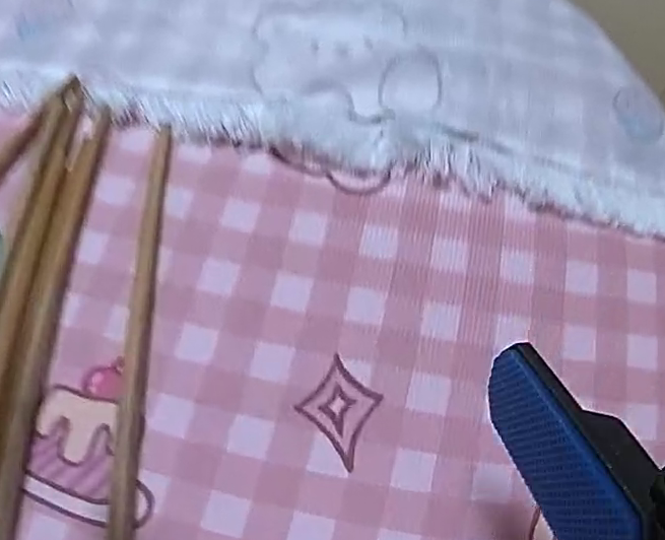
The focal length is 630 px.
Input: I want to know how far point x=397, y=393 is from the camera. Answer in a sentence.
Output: Point x=397, y=393 has a depth from the camera of 18.7 cm.
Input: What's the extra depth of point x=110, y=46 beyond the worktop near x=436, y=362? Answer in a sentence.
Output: The extra depth of point x=110, y=46 over the worktop near x=436, y=362 is 5.5 cm.
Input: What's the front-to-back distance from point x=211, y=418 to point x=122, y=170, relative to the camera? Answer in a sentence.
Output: Seen from the camera, point x=122, y=170 lies further off than point x=211, y=418 by about 4.0 cm.
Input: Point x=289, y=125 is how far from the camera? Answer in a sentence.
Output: The distance from the camera to point x=289, y=125 is 22.6 cm.
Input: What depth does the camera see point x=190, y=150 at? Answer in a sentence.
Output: The z-distance from the camera to point x=190, y=150 is 22.5 cm.
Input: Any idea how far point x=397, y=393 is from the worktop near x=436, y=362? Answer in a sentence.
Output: The Euclidean distance from point x=397, y=393 to the worktop near x=436, y=362 measures 1.5 cm.
